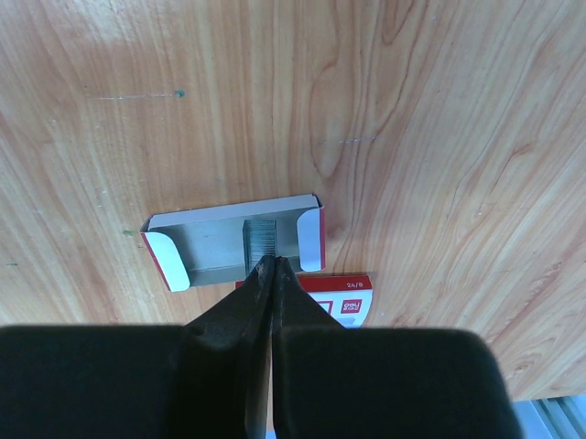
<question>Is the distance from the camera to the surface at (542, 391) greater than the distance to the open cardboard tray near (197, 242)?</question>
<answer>yes</answer>
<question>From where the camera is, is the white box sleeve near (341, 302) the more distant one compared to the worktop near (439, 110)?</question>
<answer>yes</answer>
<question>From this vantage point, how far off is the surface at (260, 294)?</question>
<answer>around 0.099 metres</answer>
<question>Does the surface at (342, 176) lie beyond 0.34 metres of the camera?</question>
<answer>no</answer>
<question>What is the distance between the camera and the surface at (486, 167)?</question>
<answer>around 0.148 metres</answer>
